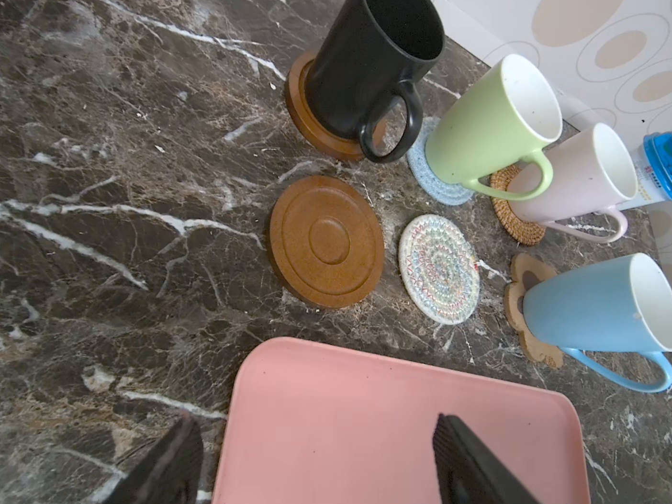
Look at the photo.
depth at pixel (333, 474) ... 23 cm
pixel (343, 184) to pixel (294, 402) depth separation ... 6 cm
pixel (298, 321)/pixel (368, 262) closer to camera ... pixel (298, 321)
pixel (146, 376)/pixel (165, 210) closer to camera ... pixel (146, 376)
3D distance between pixel (294, 402) and pixel (333, 474) ... 6 cm
line length pixel (368, 262) to pixel (343, 184) ... 7 cm
